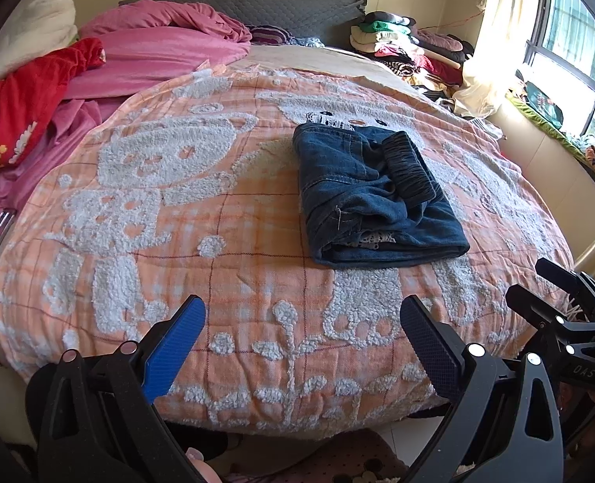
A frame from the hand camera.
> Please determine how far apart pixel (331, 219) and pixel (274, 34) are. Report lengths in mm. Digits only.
1823
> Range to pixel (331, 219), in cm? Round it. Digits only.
17
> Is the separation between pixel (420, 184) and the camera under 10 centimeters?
No
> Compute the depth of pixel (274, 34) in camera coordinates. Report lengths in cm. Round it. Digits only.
125
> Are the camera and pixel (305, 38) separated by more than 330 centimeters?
No
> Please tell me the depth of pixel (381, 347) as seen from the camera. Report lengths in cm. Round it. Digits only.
18
